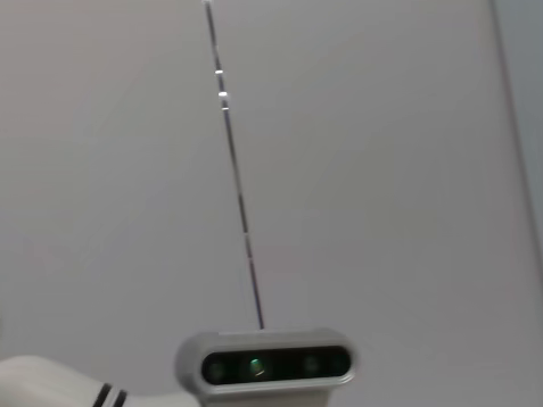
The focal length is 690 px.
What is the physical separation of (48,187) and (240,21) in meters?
0.298

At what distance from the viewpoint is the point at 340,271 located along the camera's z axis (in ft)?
2.752

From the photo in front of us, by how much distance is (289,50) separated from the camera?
0.841 metres

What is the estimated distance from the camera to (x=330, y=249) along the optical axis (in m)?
0.838

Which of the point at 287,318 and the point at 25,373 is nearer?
the point at 25,373

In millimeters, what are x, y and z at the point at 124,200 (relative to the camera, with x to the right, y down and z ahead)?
(-170, -3, 808)

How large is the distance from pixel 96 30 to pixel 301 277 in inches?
14.91

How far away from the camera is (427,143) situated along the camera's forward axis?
2.804ft

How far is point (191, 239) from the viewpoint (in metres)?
0.817

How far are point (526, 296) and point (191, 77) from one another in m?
0.493

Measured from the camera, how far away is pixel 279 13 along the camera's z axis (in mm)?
840

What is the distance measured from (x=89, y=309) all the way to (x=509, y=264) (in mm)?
509

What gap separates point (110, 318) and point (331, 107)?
1.186 ft

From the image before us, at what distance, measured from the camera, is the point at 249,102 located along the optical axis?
0.835 meters

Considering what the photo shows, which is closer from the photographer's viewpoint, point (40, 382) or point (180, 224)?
point (40, 382)

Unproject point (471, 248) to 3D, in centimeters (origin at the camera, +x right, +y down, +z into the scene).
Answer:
(25.0, 5.6, 85.5)

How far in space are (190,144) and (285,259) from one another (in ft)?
0.585

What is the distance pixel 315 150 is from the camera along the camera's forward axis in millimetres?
841

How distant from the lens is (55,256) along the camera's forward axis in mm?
794

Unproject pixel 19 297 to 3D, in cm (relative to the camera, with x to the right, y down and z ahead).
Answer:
(-27.9, 10.4, 78.6)
